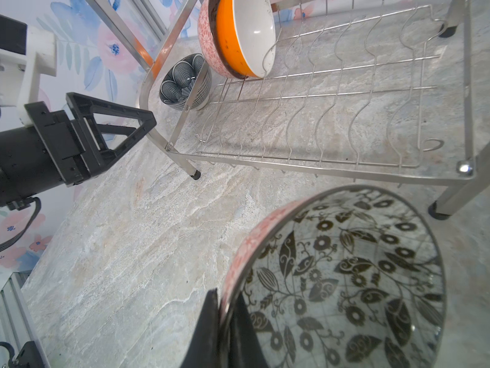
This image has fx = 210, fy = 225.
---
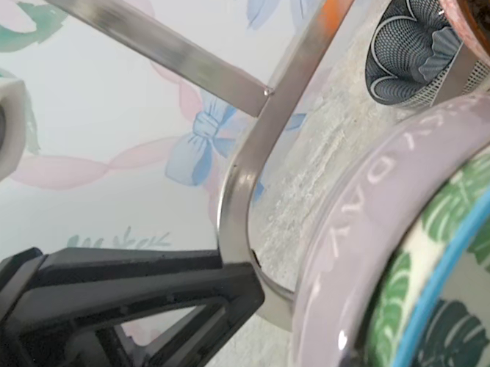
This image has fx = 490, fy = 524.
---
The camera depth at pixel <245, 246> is 20.5 centimetres.
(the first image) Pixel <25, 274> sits 47.0 centimetres from the camera.
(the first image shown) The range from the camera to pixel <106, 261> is 35.7 centimetres.
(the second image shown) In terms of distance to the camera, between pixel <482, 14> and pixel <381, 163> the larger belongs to pixel <482, 14>.
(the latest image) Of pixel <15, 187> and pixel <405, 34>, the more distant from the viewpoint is pixel <15, 187>.
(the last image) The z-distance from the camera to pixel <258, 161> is 19.5 centimetres.
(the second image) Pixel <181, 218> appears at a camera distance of 65.0 centimetres.
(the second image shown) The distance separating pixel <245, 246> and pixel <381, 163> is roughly 10.8 centimetres.
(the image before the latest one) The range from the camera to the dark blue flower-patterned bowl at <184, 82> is 43.0 centimetres.
